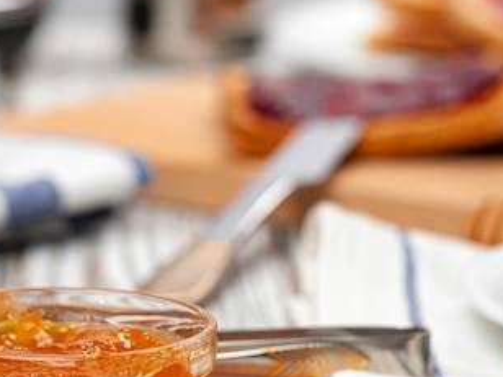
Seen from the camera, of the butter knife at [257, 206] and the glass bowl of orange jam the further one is the butter knife.
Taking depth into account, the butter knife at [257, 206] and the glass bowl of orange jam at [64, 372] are 33 centimetres apart.
